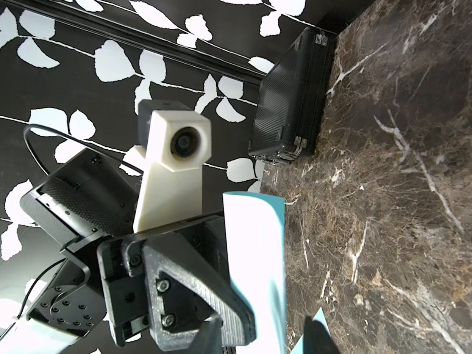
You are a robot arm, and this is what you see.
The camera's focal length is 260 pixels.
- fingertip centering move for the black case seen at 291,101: 54 mm right, 10 mm up
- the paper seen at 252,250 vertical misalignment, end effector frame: 12 mm up
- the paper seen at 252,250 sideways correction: 3 mm left
